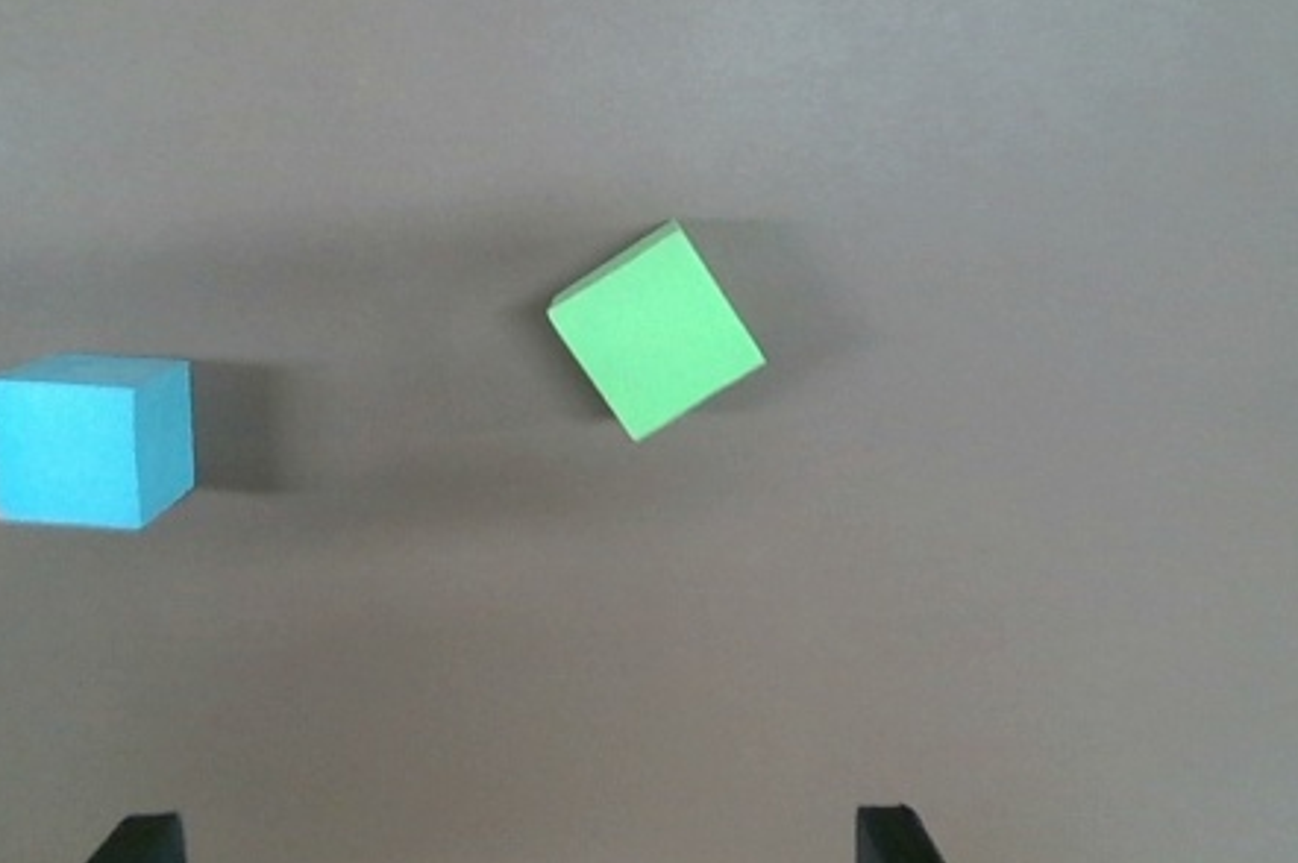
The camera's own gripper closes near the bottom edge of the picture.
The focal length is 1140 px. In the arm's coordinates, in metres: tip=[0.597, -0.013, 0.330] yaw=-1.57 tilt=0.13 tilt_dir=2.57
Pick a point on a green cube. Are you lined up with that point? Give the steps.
Green cube: pixel (653, 330)
Going straight down, the gripper lands at: (617, 401)
Gap right in the image ~ 0.014 m
Gap up in the image ~ 0.027 m
Image right, in the arm's axes = (cos(yaw), sin(yaw)) = (cos(-1.57), sin(-1.57)) = (0.001, -1.000)
Image up, in the arm's axes = (-sin(yaw), cos(yaw)) = (1.000, 0.001)
Move = gap right * image right + gap up * image up = 0.014 * (0.001, -1.000) + 0.027 * (1.000, 0.001) = (0.027, -0.014) m
New position = tip + move = (0.597, -0.013) + (0.027, -0.014) = (0.624, -0.027) m
Distance to move = sqrt(0.027**2 + (-0.014)**2) = 0.030 m
Lined up (within 0.02 m)? 0.030 >= 0.02, so no
